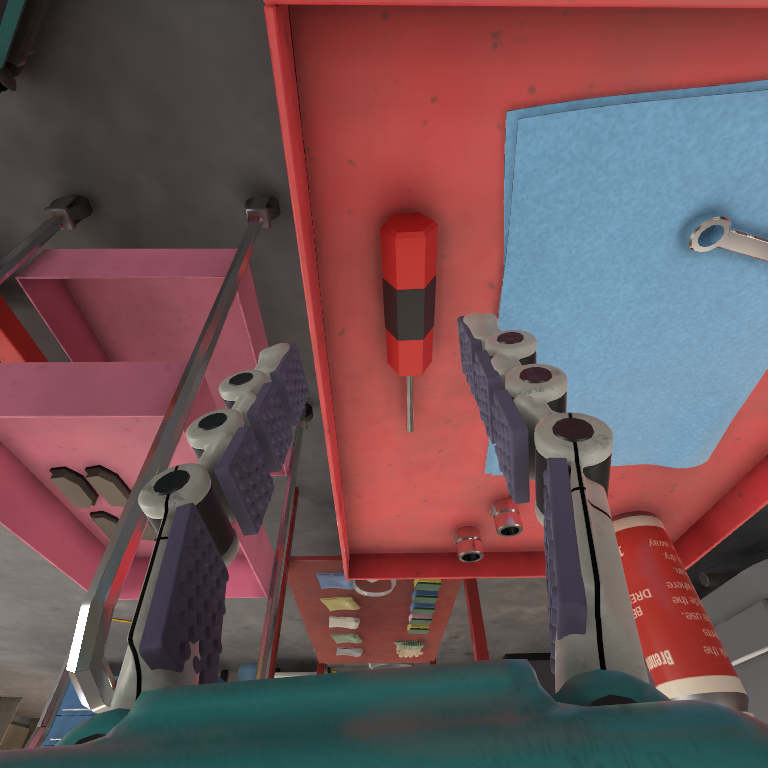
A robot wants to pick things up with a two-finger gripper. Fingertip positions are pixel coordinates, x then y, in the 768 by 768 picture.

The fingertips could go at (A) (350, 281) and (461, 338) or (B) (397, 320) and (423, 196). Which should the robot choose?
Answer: A

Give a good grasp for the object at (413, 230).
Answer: [[365, 295], [452, 293]]

